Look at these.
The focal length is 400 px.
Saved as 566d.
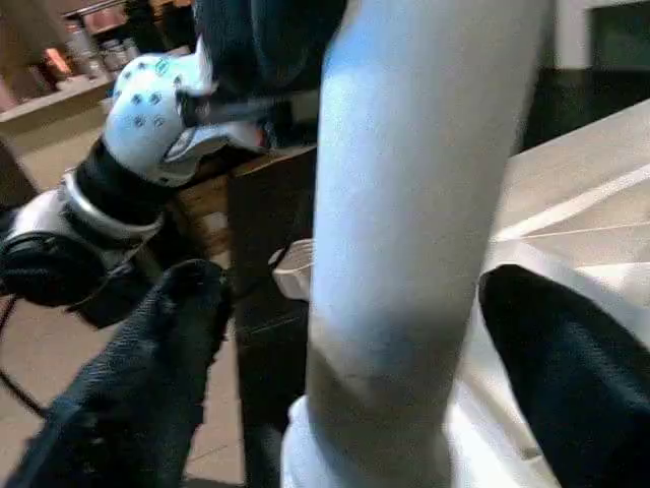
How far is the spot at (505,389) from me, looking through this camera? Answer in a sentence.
That's 0.220 metres.
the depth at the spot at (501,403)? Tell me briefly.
Approximately 0.214 metres.
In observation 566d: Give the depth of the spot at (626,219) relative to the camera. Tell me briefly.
0.344 metres.
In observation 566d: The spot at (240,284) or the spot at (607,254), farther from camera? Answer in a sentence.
The spot at (240,284) is more distant.
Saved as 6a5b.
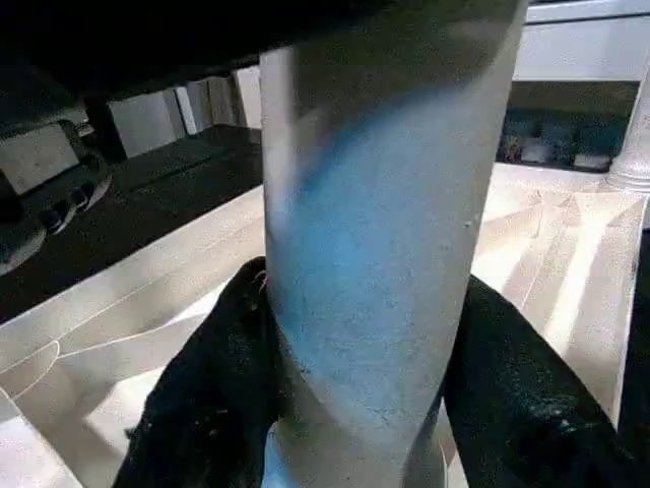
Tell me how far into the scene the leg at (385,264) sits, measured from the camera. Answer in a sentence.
The camera is 0.067 metres from the leg at (385,264).
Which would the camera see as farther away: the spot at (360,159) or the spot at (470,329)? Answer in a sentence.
That's the spot at (470,329).
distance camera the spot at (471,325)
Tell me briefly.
Estimated at 0.082 metres.
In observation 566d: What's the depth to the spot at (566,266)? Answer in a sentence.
The camera is 0.311 metres from the spot at (566,266).
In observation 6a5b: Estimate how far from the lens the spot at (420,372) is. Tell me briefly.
0.080 metres from the camera.
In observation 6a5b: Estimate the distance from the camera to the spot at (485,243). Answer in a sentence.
It's about 0.357 metres away.
